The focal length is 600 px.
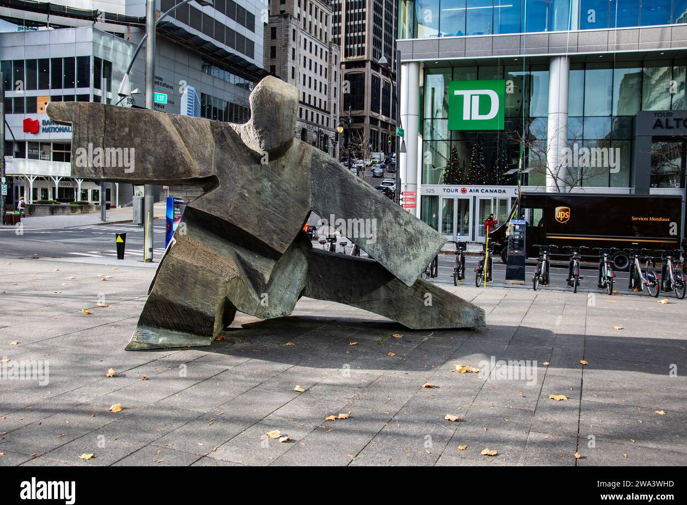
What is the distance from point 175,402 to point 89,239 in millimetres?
26181

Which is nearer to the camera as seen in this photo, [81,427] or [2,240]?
[81,427]

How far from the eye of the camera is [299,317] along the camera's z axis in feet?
33.9

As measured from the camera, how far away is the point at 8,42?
177ft

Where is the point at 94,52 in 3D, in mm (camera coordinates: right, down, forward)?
(-21211, -17011, 51292)

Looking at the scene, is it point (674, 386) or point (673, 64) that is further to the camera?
point (673, 64)

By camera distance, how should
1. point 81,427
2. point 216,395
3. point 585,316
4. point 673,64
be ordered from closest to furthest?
point 81,427
point 216,395
point 585,316
point 673,64

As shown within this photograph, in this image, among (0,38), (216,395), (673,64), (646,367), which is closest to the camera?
(216,395)

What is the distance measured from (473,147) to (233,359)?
30.2 m

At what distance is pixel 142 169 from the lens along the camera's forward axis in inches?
304

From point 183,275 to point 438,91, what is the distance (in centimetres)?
3103

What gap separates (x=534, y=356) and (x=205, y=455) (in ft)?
16.3

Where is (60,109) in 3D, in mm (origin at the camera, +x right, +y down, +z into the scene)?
(-3464, -1752, 7376)

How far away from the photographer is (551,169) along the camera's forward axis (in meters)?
32.6

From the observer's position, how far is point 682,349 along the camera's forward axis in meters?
8.60

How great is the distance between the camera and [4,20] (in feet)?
178

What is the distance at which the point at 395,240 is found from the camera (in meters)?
8.47

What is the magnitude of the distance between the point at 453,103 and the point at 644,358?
1108 inches

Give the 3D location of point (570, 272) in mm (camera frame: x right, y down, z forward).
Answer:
(6125, 553, 16165)

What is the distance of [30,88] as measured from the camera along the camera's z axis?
5335 centimetres

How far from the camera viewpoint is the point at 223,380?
6580mm

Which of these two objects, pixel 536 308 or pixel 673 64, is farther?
pixel 673 64

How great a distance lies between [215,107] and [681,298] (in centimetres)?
5951
